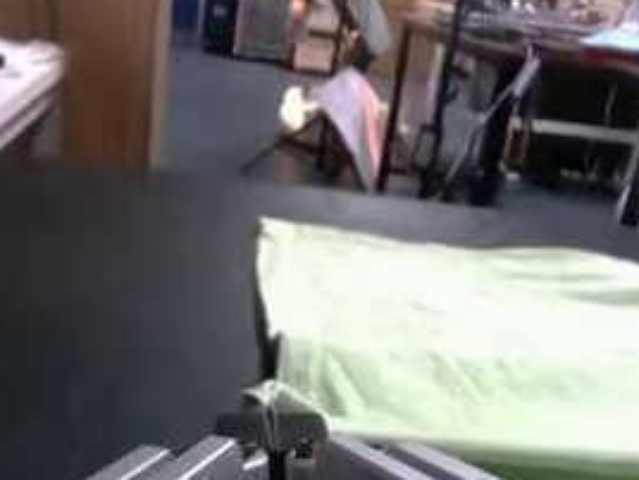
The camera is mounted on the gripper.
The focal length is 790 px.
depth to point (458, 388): 32.9 centimeters
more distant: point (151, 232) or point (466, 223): point (466, 223)
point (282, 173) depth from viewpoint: 344.6 centimeters
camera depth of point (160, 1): 93.1 centimeters
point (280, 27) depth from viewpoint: 624.6 centimeters
